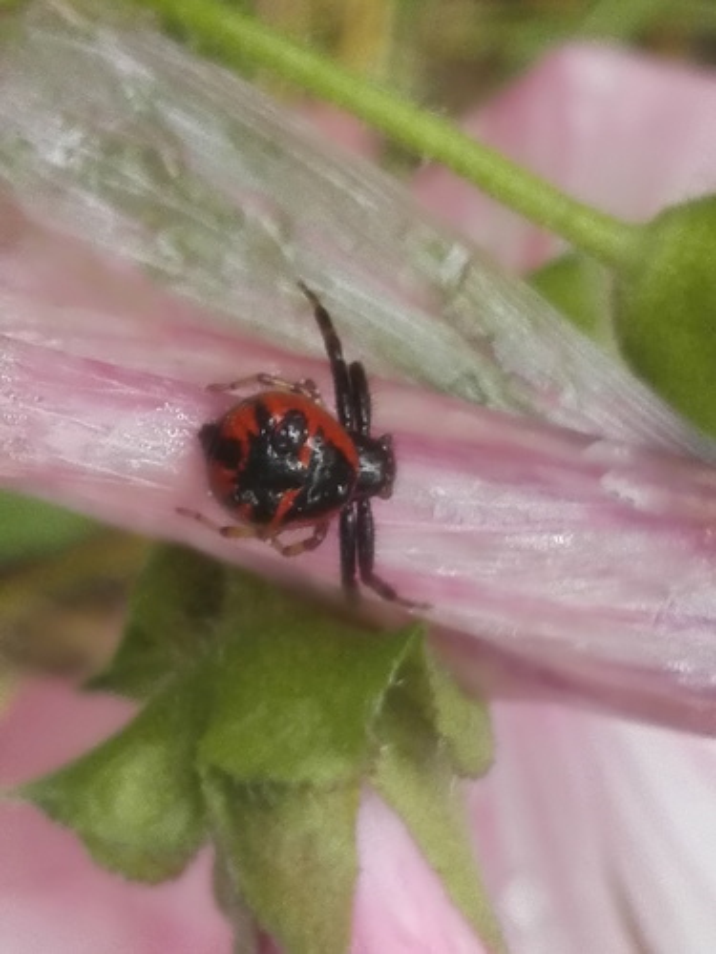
Tell me if the surface at column 673, row 111 is farther away than the surface at column 132, row 153. (Y/N)
=> Y
How far back from the lens is the red and black spider at pixel column 304, row 462? Use cm.
=> The z-distance from the camera to the red and black spider at pixel column 304, row 462 is 9.5 cm.
depth of the surface at column 109, row 94
Use cm.
=> Seen from the camera, the surface at column 109, row 94 lies at a depth of 8.8 cm.
How far into the scene is the surface at column 428, row 764, counting from the camera? Use cm.
=> Relative to the camera, the surface at column 428, row 764 sits at a depth of 8.5 cm.
Can you measure the surface at column 428, row 764 to the red and black spider at pixel column 304, row 462? Use cm.
=> Straight-line distance, the surface at column 428, row 764 to the red and black spider at pixel column 304, row 462: 1.6 cm.
Could you tell me how far apart the surface at column 673, row 111 and the surface at column 109, row 94 really are? Use cm.
=> From the surface at column 673, row 111 to the surface at column 109, row 94 it is 4.2 cm.
